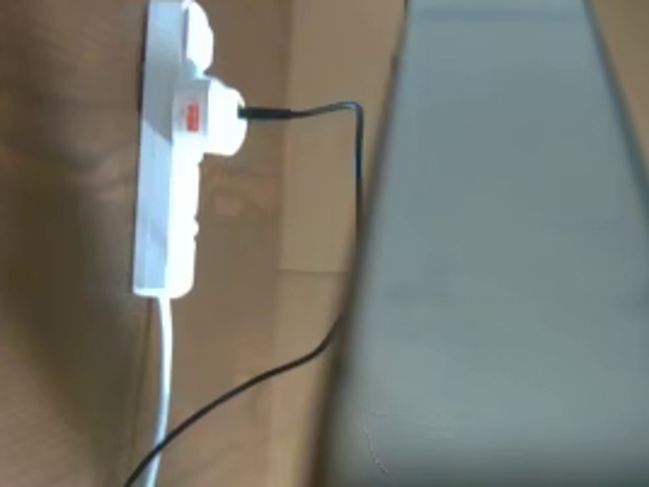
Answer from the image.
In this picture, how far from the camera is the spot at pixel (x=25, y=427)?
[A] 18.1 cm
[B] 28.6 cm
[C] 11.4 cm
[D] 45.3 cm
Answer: [D]
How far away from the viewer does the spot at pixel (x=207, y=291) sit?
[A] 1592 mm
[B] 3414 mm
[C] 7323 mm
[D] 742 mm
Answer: [D]
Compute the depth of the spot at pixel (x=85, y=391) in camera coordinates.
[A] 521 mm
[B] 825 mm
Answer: [A]
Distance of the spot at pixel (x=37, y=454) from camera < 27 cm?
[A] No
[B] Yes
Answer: [A]
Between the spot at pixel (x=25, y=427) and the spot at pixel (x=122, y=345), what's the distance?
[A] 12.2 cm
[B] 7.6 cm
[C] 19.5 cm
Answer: [A]
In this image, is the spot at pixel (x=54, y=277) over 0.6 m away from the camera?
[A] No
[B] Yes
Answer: [A]
